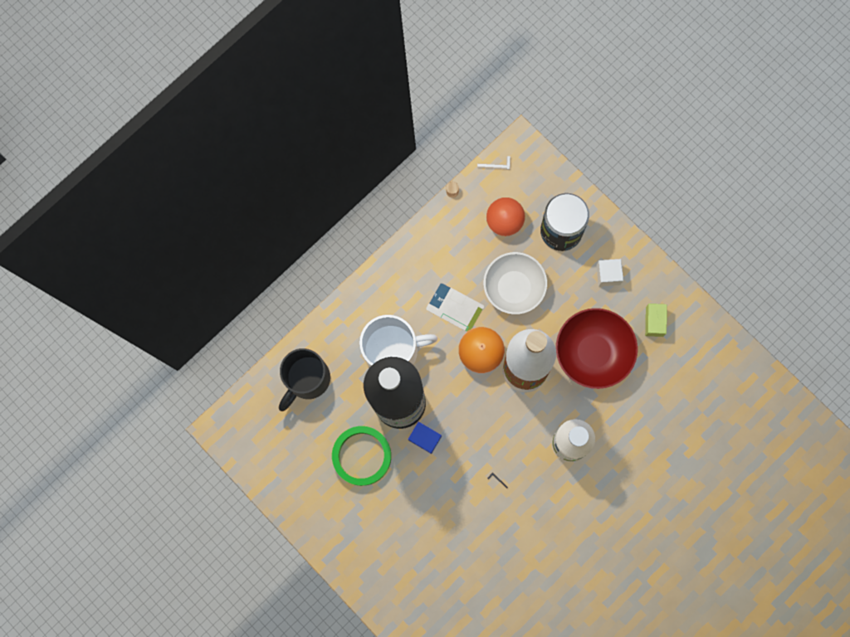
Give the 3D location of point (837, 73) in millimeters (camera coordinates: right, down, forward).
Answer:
(1062, -631, 2996)

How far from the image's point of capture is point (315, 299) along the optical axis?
9.595ft

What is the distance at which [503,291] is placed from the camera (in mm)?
2003

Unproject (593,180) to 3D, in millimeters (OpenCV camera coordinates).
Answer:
(427, -351, 2961)

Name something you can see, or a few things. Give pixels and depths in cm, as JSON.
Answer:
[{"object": "bottle", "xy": [395, 391], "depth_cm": 169.6}, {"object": "bowl", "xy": [515, 283], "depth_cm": 200.5}]

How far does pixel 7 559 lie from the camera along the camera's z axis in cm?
282.7

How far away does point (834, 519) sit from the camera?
6.298 feet

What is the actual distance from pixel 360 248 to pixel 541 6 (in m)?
0.80

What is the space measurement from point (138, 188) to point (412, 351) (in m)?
0.53

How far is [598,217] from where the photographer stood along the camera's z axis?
2026 millimetres

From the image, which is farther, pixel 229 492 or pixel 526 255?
pixel 229 492

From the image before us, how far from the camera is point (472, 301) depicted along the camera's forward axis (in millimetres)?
2004

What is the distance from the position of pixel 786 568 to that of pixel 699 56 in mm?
1557

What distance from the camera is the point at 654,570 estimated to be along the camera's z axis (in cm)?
191.3

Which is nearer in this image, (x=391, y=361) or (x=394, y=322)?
(x=391, y=361)

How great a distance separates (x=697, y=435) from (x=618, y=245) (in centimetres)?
35.1

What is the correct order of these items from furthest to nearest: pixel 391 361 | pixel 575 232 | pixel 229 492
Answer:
pixel 229 492, pixel 575 232, pixel 391 361

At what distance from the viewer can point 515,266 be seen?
2005 mm
